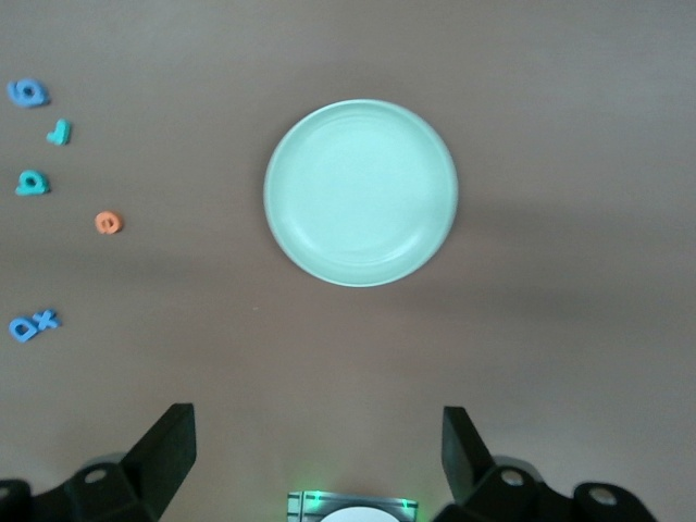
range to the pale green plate seen at [361, 194] from gripper tips - 327 millimetres
